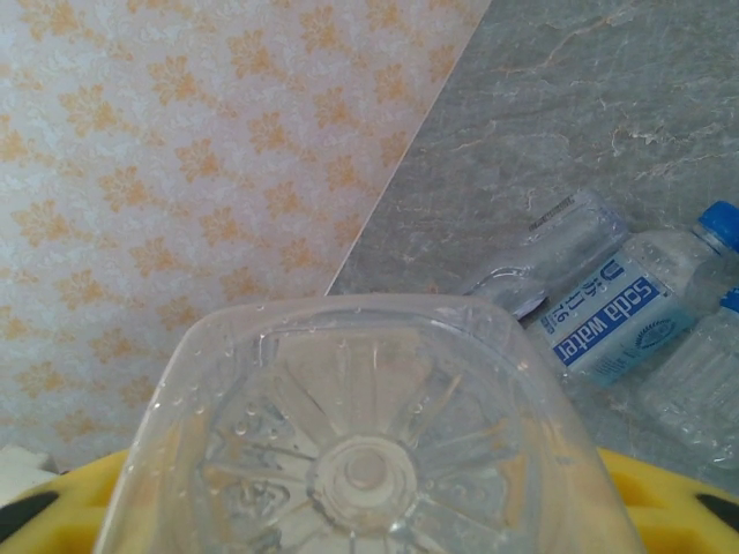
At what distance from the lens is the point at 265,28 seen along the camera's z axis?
0.531 metres

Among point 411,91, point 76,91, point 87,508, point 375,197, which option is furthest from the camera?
point 375,197

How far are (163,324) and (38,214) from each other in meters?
0.207

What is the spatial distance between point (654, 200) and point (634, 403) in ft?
0.515

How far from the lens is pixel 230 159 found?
0.579m

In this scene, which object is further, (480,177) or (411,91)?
(411,91)

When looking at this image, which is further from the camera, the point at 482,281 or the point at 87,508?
the point at 482,281

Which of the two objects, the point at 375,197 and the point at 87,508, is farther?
the point at 375,197

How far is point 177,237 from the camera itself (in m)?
0.590

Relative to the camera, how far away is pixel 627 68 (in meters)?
0.401

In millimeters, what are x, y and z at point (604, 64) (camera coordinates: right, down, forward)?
(216, -197, 420)

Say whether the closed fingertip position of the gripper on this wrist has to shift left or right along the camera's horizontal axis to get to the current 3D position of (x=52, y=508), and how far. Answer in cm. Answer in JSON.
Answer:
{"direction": "left", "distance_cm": 4.3}

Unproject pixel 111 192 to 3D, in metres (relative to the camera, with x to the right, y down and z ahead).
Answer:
(-0.311, -0.096, 0.530)

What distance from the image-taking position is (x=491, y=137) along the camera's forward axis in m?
0.500

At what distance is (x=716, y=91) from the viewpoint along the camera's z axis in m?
0.340

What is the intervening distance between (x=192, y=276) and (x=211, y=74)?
0.264 meters

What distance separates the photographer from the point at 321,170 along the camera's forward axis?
64.6 centimetres

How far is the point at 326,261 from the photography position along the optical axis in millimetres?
716

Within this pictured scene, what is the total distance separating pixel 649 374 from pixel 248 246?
0.509 m

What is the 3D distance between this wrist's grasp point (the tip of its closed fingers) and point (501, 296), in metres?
0.304

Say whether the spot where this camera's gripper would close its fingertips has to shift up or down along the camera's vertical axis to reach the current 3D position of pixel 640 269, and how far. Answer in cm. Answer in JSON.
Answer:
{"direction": "up", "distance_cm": 3.8}

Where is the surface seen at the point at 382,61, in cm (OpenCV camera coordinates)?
(1.2, -29.1, 61.8)

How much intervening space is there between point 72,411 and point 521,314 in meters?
0.616

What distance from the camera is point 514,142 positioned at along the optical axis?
47.4 cm

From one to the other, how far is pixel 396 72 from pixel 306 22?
14.4cm

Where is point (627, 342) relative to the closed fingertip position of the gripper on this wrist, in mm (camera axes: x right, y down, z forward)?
(163, 9, 196)

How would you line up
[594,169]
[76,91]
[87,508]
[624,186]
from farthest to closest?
[76,91]
[594,169]
[624,186]
[87,508]
